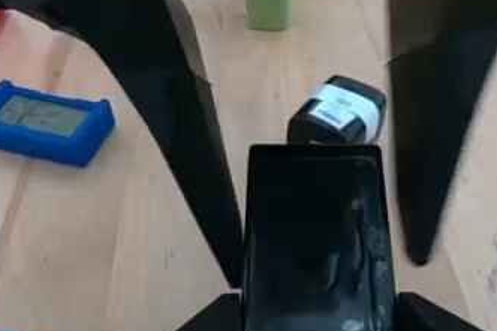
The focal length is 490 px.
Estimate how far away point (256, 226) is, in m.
0.115
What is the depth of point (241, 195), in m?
0.224
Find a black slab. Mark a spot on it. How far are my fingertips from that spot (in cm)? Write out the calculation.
Where the fingertips would meet: pixel (317, 312), depth ≈ 10.9 cm
Black slab: pixel (319, 264), depth ≈ 10.9 cm
Ahead = object depth - fingertip depth = 10.9 - 10.9 = 0.0 cm
Right of the fingertips ≈ 0.0 cm
Down from the fingertips ≈ -1.1 cm
Distance = √(ahead² + right² + down²) = √(0.0² + 0.0² + (-1.1)²) = 1.1 cm
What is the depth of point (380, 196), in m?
0.117
